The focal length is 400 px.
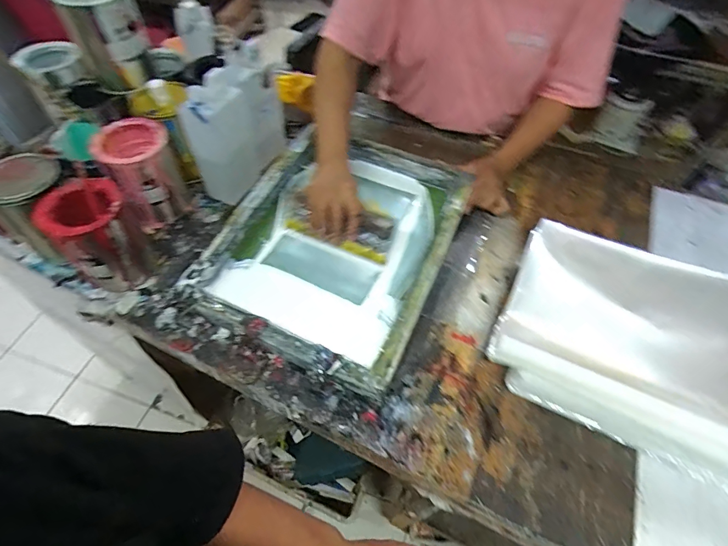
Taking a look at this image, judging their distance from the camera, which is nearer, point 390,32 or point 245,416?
point 390,32

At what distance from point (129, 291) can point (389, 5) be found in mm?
703

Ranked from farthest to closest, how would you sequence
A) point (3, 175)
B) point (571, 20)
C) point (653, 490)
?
point (571, 20)
point (3, 175)
point (653, 490)

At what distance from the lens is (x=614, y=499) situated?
50.4 centimetres

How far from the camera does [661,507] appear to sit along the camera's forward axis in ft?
1.624

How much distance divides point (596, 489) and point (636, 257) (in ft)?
1.164

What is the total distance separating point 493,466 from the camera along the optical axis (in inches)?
20.50

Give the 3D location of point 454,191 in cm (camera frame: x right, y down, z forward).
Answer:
(16.4, -14.6, 72.5)

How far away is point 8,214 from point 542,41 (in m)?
0.979

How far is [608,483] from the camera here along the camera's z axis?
51.4 cm

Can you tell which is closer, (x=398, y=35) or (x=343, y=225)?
(x=343, y=225)

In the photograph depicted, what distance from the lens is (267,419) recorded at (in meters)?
1.186

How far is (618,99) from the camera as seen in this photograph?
1.593 m

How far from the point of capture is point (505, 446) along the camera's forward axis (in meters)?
0.534

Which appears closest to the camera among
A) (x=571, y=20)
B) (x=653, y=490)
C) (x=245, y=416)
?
(x=653, y=490)

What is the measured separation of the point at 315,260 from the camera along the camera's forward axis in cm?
69.7

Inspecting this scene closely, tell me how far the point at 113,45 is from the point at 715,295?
1.025 meters

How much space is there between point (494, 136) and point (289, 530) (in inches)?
33.55

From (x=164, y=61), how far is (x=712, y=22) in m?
1.723

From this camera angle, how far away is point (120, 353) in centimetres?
139.4

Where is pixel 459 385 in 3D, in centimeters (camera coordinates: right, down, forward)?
(13.9, 16.3, 58.1)

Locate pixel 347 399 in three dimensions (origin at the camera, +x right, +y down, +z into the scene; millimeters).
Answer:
(-23, 176, 559)

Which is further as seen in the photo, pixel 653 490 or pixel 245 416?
pixel 245 416
